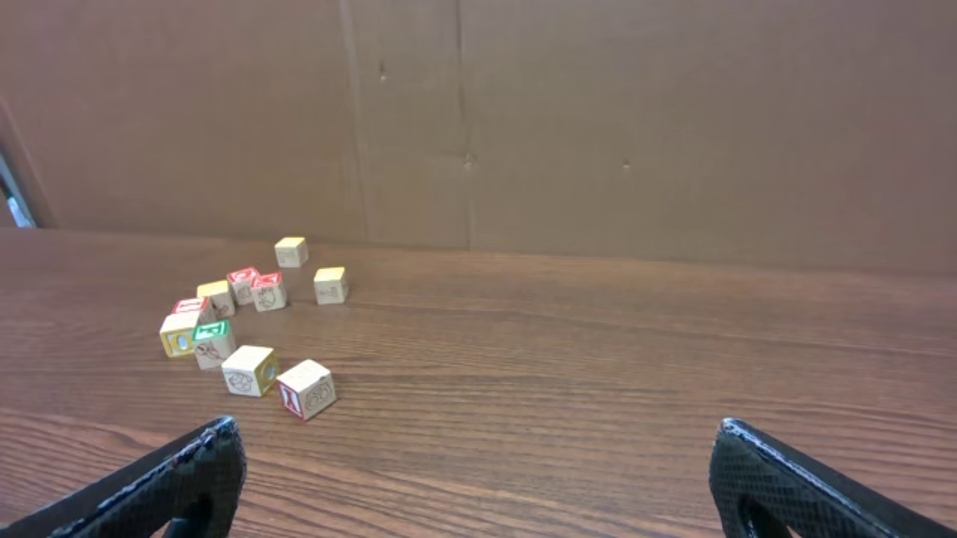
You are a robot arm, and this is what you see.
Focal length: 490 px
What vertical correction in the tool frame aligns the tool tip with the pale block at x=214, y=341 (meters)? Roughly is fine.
Move 0.17 m down.
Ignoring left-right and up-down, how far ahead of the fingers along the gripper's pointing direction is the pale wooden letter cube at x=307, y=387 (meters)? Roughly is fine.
Around 0.22 m to go.
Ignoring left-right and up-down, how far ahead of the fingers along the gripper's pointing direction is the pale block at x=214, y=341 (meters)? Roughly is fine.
Around 0.29 m to go.
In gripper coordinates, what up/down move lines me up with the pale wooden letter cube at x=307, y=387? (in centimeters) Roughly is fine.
You'd move 16 cm down.
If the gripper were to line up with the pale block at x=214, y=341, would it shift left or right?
That's left.
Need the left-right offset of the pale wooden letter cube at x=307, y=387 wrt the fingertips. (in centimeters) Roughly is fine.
Looks like 13 cm left.
